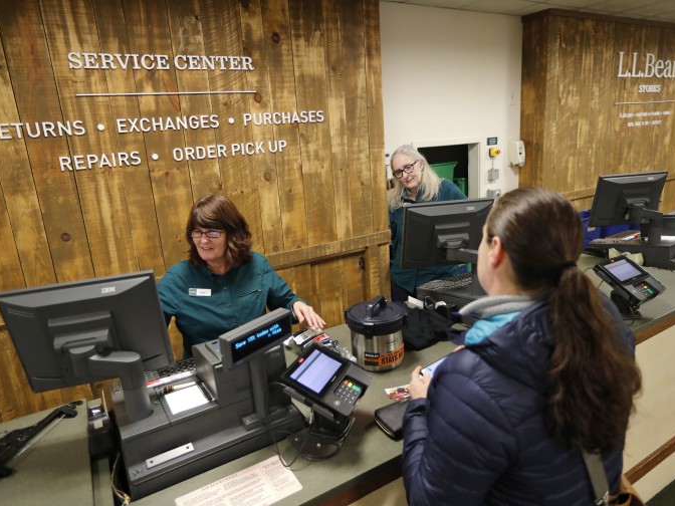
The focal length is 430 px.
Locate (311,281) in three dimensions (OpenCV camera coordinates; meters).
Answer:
(-0.20, 0.22, 3.24)

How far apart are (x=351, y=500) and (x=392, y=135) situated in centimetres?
304

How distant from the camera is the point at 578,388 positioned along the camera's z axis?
33.3 inches

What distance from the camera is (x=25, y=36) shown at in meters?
2.10

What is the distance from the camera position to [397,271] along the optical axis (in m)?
2.96

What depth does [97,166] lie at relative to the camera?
2388 millimetres

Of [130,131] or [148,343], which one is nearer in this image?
[148,343]

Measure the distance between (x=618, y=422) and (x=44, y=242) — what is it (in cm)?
264

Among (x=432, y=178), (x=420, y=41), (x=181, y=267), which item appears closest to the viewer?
(x=181, y=267)

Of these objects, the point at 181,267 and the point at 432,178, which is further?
the point at 432,178

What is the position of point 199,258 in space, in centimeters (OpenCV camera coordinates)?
(-63, 3, 195)

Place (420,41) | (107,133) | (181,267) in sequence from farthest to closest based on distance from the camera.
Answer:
(420,41), (107,133), (181,267)

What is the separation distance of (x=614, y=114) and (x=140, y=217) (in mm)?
5021

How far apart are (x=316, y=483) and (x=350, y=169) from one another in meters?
2.40

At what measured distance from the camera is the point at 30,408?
2464 millimetres

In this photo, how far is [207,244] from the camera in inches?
74.2

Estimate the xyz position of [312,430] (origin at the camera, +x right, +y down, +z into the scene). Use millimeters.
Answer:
(-77, 551, 1333)

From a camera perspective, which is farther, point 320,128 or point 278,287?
point 320,128

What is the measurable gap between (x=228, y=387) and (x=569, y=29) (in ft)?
15.3

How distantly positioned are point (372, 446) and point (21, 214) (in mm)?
2168

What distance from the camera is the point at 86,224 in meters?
2.42

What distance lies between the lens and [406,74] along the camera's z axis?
364cm

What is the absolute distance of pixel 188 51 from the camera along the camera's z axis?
250cm
